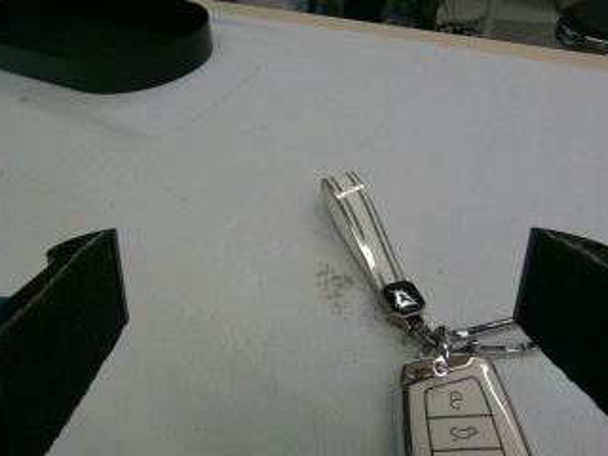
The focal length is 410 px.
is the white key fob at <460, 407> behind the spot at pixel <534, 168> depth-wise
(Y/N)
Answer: N
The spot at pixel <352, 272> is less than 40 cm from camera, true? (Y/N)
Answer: Y
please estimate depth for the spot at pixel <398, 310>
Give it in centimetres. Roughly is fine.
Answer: 18 cm
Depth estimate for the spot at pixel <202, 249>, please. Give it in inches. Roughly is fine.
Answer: 8 in
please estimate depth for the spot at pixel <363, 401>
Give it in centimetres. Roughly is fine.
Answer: 16 cm
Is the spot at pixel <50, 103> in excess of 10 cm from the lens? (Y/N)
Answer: Y
